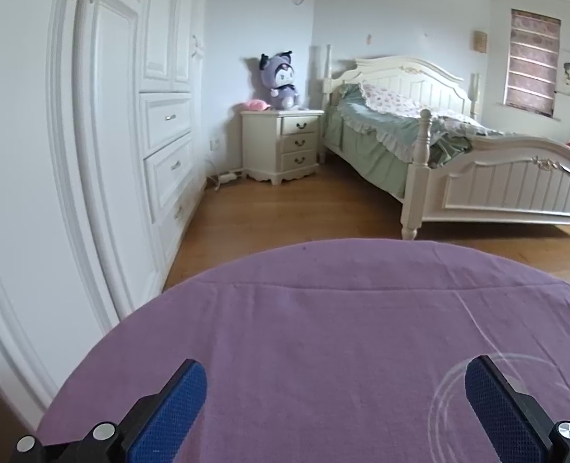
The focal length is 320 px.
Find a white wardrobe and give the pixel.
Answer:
[43,136]

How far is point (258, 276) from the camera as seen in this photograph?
0.299 metres

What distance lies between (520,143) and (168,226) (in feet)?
6.111

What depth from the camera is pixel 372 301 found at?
26.9 cm

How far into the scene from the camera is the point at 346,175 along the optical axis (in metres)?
2.848

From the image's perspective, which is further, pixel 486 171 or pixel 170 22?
pixel 486 171

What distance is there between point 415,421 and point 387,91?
3.441m

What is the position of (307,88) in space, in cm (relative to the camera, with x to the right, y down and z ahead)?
(19.7, -152.7, 318.6)

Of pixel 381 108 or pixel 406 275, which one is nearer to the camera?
pixel 406 275

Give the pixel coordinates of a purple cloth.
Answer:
(330, 345)

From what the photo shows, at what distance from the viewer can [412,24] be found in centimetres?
293.0

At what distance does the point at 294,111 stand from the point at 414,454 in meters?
2.684

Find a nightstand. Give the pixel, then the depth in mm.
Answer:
(280, 144), 2556 mm

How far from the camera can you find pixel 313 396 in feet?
0.605

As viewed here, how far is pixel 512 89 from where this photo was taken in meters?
3.027

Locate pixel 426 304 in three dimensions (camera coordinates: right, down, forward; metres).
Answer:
(0.127, 0.064, 0.264)

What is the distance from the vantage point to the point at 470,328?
23.2 cm

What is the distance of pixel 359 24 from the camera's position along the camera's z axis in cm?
293.3

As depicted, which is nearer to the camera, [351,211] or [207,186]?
[351,211]

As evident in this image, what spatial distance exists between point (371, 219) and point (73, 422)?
6.254ft
